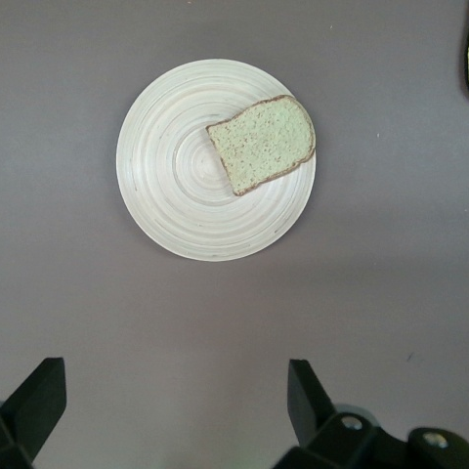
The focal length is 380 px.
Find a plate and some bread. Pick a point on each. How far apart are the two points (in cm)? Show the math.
Plate: at (179, 187), depth ≈ 61.0 cm
Bread: at (263, 144), depth ≈ 56.3 cm
Gap in the image plane ≈ 14.0 cm
Depth gap = 61.0 - 56.3 = 4.7 cm
Distance = sqrt(gap in the image plane^2 + depth gap^2) = sqrt(14.0^2 + 4.7^2) = 14.8 cm
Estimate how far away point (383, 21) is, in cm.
56.8
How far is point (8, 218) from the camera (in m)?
0.639
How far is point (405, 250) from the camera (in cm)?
61.9
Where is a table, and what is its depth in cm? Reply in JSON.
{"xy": [179, 392], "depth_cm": 67.5}
